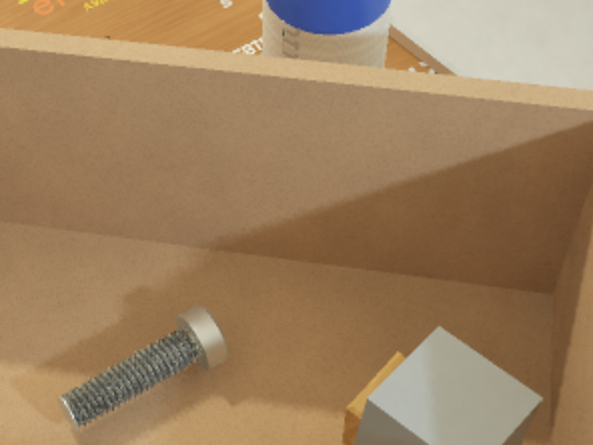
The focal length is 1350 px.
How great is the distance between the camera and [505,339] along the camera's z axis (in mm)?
560

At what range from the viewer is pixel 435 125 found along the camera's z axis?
0.494m

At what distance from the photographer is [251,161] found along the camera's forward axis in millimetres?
525

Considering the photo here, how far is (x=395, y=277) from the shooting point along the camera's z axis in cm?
57.5

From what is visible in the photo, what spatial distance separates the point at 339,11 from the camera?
1.769ft

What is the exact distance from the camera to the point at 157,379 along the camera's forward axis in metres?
0.527

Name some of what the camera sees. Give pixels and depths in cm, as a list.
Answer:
- cube (441, 429): 45.0 cm
- bolt (149, 367): 52.6 cm

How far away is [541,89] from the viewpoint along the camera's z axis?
1.582 ft

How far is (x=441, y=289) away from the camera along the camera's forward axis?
22.53 inches
